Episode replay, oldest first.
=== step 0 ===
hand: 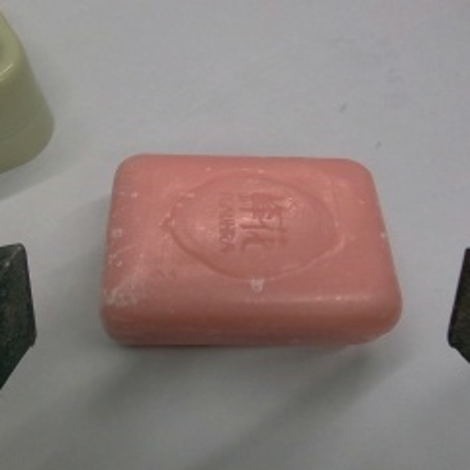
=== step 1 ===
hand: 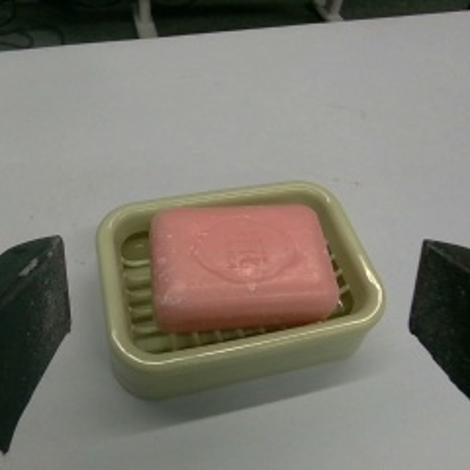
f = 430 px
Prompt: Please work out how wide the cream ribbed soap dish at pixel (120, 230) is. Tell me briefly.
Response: For the cream ribbed soap dish at pixel (120, 230), the width is 11.9 cm.

